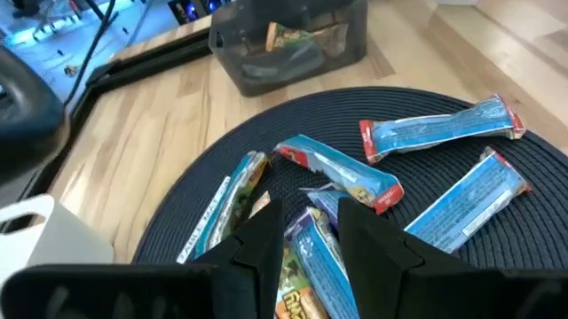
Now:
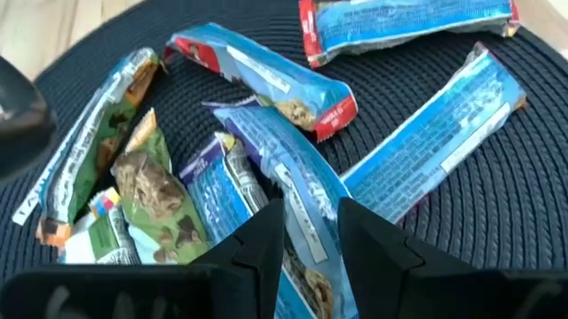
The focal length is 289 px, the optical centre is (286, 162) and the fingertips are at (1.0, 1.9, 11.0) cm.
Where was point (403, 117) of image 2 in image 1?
[438, 197]
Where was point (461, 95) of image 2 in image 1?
[474, 183]
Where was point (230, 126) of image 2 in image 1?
[318, 203]
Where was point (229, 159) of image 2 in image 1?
[318, 225]
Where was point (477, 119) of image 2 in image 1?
[486, 200]
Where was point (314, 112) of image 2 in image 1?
[373, 194]
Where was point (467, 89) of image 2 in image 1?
[478, 179]
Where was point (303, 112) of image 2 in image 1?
[366, 195]
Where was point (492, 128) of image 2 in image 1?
[498, 206]
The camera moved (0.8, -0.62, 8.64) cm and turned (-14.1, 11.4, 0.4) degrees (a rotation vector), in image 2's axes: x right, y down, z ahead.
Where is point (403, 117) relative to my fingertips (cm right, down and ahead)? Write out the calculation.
Match in image 1: (438, 197)
Lens distortion: small
Without the rotation = (438, 197) rotated by (14.1, -11.4, -0.4) degrees = (371, 125)
Parallax in x = 371 − 403 = -32 px
Pixels from centre = 371 − 286 = 85 px
Depth = (focal length × move right − pixels from centre × move ahead) ÷ parallax = (289 × 0.8 − 85 × 8.64) ÷ (-32) = (231.2 − 734.4) ÷ (-32) = -503.2 ÷ (-32) = 15.7 cm
Right of the camera = (x − centre x) × depth ÷ focal length = (403 − 286) × 15.7 ÷ 289 = 6.4 cm
Down from the camera = (y − centre y) × depth ÷ focal length = (117 − 162) × 15.7 ÷ 289 = -2.4 cm
From the fingertips = (right, down, depth) − fingertips = (6.4, -2.4, 15.7) − (1.0, 1.9, 11.0) = (5.4, -4.3, 4.7) cm
Between the fingers? no
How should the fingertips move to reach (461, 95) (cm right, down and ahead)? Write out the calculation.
Match in image 1: (474, 183)
Lens distortion: small
Without the rotation = (474, 183) rotated by (14.1, -11.4, -0.4) degrees = (402, 112)
Parallax in x = 402 − 461 = -59 px
Pixels from centre = 402 − 286 = 116 px
Depth = (focal length × move right − pixels from centre × move ahead) ÷ parallax = (289 × 0.8 − 116 × 8.64) ÷ (-59) = (231.2 − 1002.24) ÷ (-59) = -771.04 ÷ (-59) = 13.1 cm
Right of the camera ≈ 8.1 cm
Down from the camera ≈ -3.1 cm
From the fingertips = (right, down, depth) − fingertips = (8.1, -3.1, 13.1) − (1.0, 1.9, 11.0) = (7.1, -5.0, 2.1) cm
Between the fingers? no
